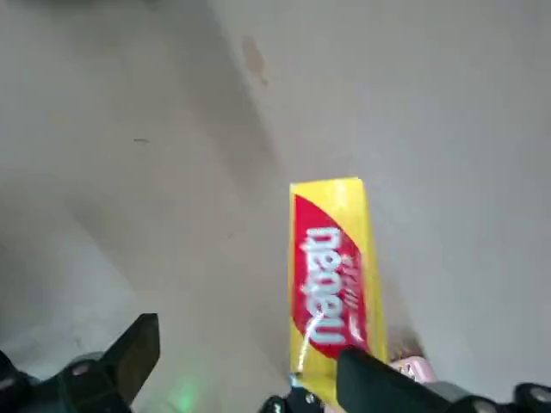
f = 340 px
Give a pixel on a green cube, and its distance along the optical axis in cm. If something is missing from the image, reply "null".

null

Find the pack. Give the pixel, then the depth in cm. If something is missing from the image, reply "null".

(331, 275), 15.5 cm

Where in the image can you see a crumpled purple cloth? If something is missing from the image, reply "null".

null

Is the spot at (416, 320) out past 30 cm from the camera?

Yes.

